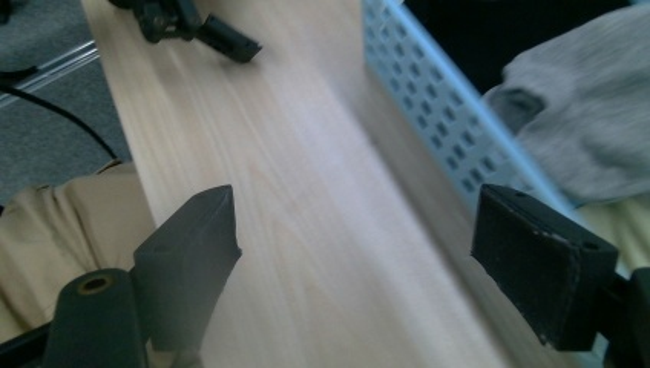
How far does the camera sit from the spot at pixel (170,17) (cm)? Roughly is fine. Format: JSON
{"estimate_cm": 21}

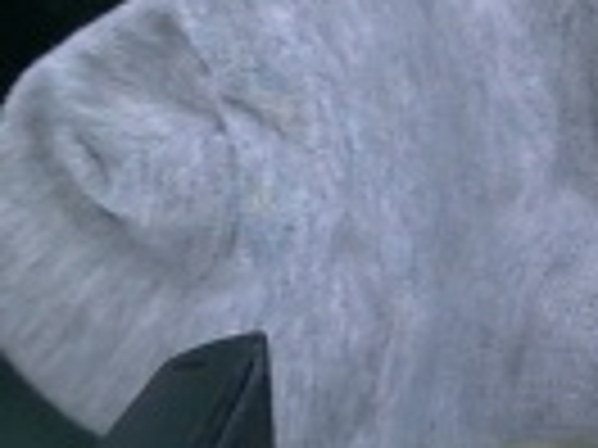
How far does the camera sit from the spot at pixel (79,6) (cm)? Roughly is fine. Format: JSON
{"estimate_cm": 18}

